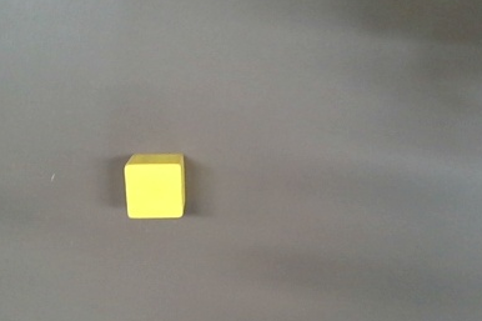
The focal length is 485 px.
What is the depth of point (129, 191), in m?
0.42
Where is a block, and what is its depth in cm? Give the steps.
Location: (156, 184)
Edge pixels: (125, 186), (185, 186)
Apparent size = 185 - 125 = 60 px
Physical size ~ 5.2 cm
Depth = focal length * physical size / apparent size = 485 * 5.2 / 60 = 42.0 cm
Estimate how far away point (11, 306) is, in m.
0.52
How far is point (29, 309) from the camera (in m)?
0.52
